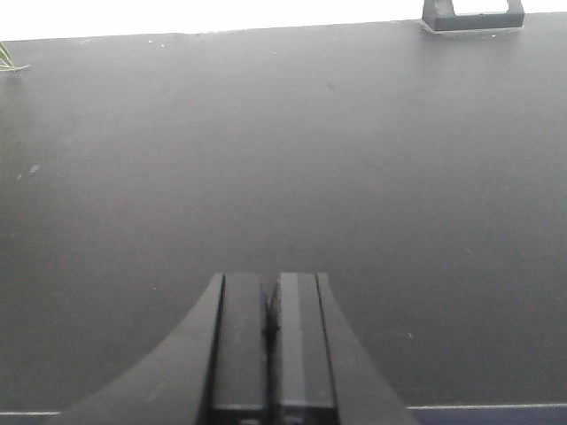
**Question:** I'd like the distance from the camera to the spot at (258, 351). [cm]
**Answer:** 8.8

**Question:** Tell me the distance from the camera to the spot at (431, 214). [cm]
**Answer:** 34.8

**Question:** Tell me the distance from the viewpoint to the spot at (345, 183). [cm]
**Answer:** 39.3

